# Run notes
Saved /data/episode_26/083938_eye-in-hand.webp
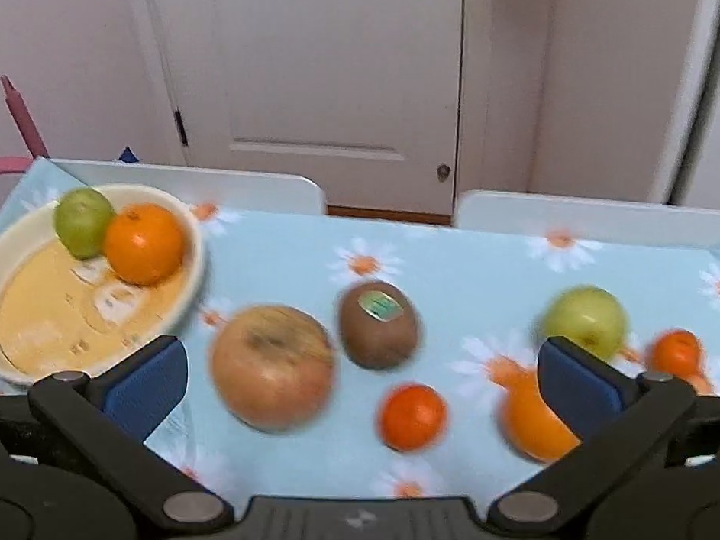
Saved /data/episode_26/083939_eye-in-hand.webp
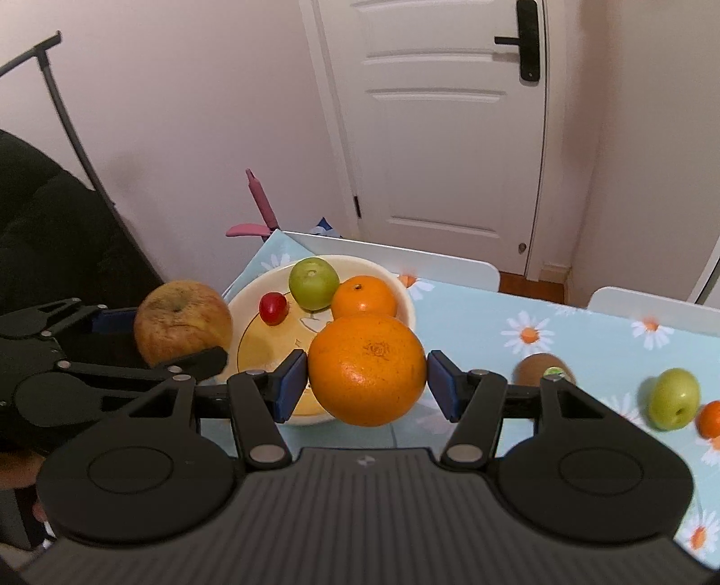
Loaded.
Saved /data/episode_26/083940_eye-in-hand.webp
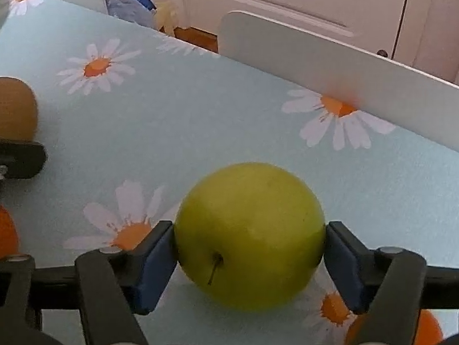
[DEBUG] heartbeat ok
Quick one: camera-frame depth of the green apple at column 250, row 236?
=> 11.9 cm.
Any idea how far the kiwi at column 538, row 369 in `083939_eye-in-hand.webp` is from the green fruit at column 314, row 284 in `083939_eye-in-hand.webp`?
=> 22.3 cm.
